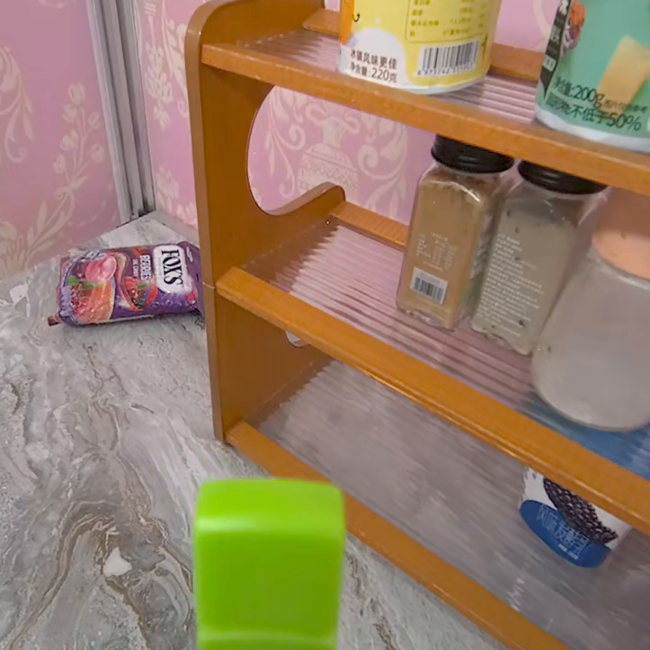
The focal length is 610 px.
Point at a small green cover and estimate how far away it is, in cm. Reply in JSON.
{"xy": [268, 527], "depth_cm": 7.1}
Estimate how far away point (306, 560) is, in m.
0.07
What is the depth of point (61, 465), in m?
0.49
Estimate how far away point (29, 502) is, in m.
0.47
